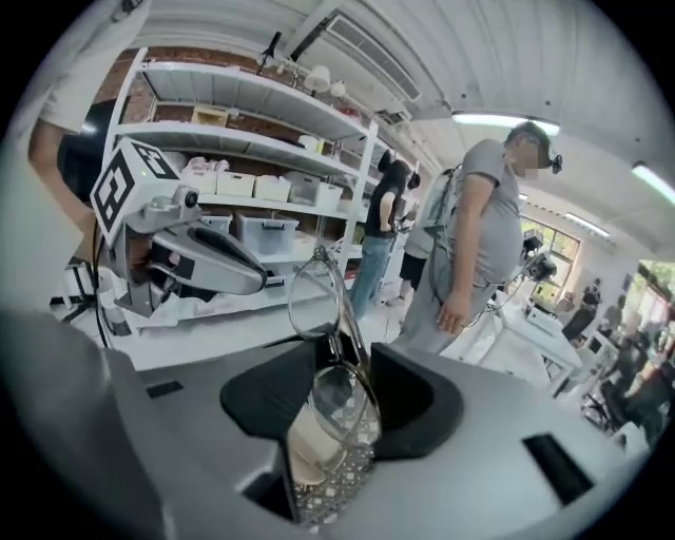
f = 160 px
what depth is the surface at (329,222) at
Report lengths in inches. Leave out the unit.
84.3

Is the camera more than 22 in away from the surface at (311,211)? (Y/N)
Y

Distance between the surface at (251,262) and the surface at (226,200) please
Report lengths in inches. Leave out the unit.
41.4

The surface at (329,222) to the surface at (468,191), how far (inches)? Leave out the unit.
72.5

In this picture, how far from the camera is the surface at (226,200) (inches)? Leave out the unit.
32.9

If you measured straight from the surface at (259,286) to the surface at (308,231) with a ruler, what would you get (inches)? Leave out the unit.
77.3

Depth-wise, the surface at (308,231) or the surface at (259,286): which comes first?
surface at (259,286)

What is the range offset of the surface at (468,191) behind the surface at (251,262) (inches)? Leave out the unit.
12.3

